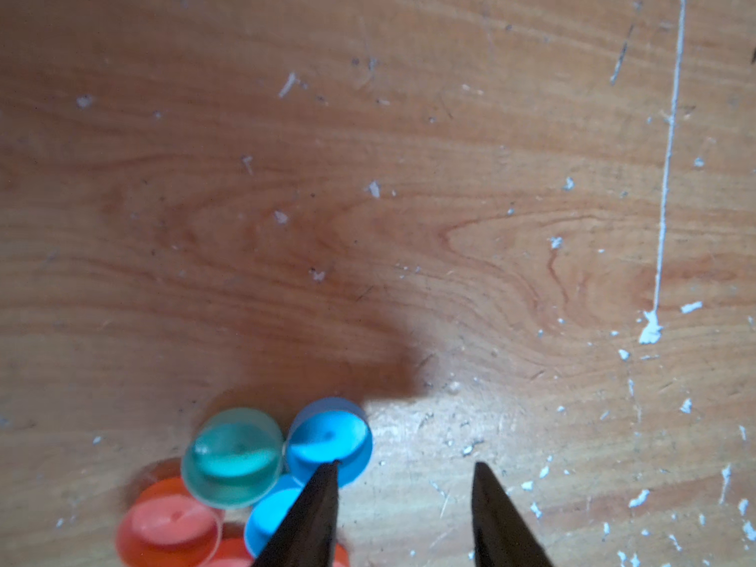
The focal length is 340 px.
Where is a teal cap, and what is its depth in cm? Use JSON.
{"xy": [231, 468], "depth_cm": 9.7}
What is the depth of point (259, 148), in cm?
8.8
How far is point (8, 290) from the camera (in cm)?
8.1
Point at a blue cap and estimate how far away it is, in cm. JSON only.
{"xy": [330, 433], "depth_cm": 10.4}
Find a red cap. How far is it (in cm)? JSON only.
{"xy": [171, 530], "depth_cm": 9.9}
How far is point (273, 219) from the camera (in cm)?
9.2
